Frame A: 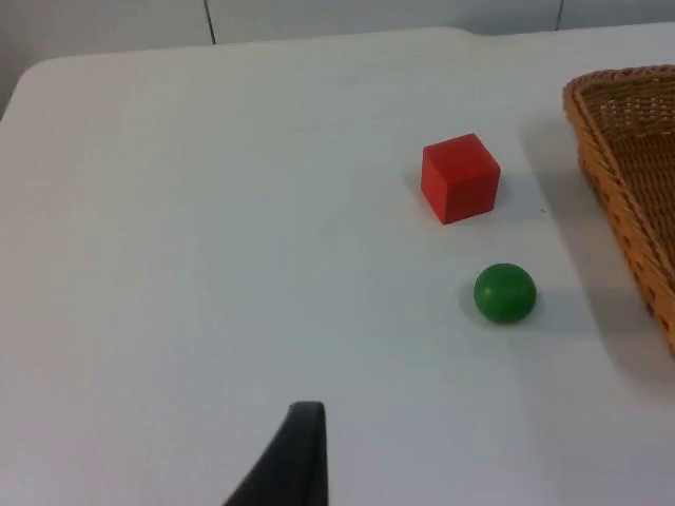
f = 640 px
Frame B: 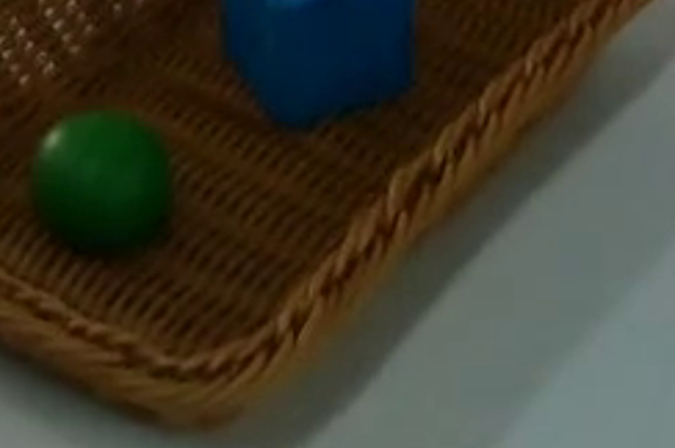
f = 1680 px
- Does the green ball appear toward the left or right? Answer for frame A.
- right
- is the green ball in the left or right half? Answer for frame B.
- left
